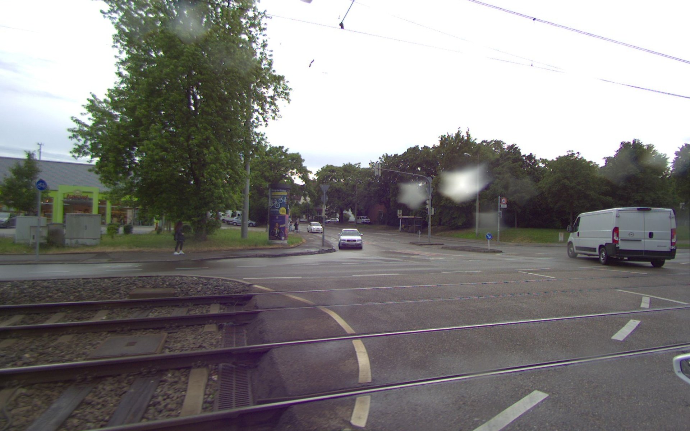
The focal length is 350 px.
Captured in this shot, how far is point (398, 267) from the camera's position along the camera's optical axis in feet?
38.5

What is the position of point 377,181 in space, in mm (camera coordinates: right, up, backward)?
(5604, 6537, -65511)

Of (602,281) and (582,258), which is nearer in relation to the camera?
(602,281)

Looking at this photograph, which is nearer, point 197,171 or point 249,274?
point 249,274

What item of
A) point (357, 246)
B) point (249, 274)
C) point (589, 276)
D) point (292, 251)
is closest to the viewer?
point (249, 274)

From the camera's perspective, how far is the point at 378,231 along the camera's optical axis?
53.7 metres

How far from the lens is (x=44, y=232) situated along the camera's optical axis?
16.6 meters

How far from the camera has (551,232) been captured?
34528 millimetres

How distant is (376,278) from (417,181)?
50217mm

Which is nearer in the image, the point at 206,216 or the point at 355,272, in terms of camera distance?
the point at 355,272

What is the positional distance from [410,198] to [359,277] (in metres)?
48.8

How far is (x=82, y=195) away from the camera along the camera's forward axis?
45762mm

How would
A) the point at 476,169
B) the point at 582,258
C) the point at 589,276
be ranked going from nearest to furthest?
the point at 589,276 → the point at 582,258 → the point at 476,169

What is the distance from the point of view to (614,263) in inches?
558

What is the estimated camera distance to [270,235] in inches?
933

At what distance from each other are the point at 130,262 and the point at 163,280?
6.16m

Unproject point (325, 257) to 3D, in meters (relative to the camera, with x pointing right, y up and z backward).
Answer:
(-0.96, -1.61, -15.08)

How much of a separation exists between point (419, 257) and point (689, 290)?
898 centimetres

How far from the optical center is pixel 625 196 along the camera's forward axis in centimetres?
3611

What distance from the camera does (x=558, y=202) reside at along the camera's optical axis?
1443 inches

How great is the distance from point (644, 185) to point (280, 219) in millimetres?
36762

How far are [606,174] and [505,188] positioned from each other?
9.69 metres

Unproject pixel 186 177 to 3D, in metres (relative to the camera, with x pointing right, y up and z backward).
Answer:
(-8.58, 2.08, -18.84)
